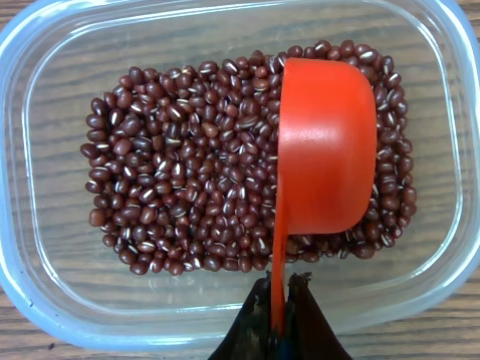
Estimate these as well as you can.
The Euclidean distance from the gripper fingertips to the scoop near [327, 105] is 2.2 inches.
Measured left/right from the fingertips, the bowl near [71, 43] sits 4.6 inches left.
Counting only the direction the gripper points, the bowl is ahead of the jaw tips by 4.5 inches.
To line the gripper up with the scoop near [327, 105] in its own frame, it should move 0.4 inches right and 2.0 inches up.
